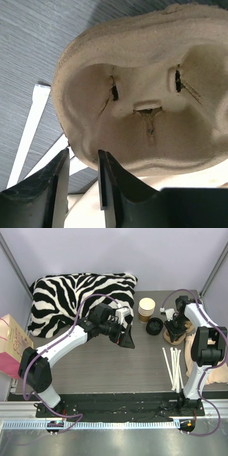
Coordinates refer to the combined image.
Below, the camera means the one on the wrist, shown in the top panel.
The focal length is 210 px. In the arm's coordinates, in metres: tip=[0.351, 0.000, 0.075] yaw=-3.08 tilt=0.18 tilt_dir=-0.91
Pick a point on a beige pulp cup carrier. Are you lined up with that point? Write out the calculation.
Beige pulp cup carrier: pixel (147, 81)
Where the gripper would land: (92, 104)
Error right in the picture: about 0.039 m
Error up in the picture: about 0.043 m
Picture right, in the arm's axes = (cos(yaw), sin(yaw)) = (cos(-3.08), sin(-3.08)) = (-0.998, -0.062)
Picture up, in the arm's axes = (-sin(yaw), cos(yaw)) = (0.062, -0.998)
Move = error right * picture right + error up * picture up = 0.039 * (-0.998, -0.062) + 0.043 * (0.062, -0.998) = (-0.036, -0.045) m
Target = tip + move = (0.351, 0.000) + (-0.036, -0.045) = (0.315, -0.045) m
Length of the move = sqrt((-0.036)^2 + (-0.045)^2) = 0.058 m
Lined up (within 0.02 m)? 0.058 >= 0.02, so no
